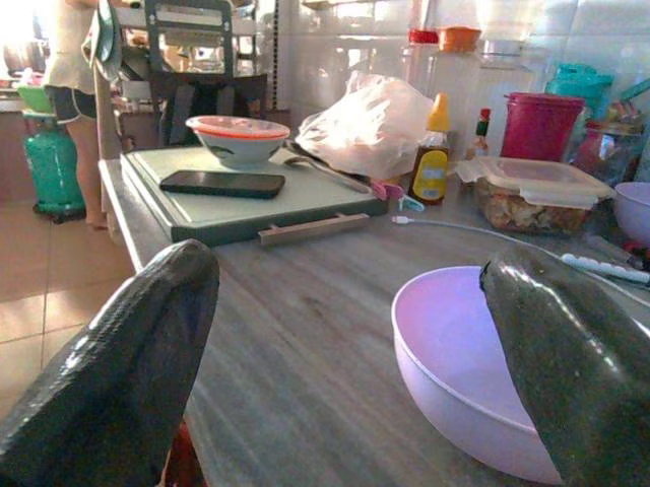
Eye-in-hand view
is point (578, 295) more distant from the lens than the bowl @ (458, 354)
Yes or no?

No.

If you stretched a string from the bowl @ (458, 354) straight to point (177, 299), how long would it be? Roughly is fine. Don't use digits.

Nine inches.

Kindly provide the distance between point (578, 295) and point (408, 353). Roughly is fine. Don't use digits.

Five inches.

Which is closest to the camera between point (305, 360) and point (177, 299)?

Point (177, 299).

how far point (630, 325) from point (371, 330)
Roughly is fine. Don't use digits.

Ten inches.

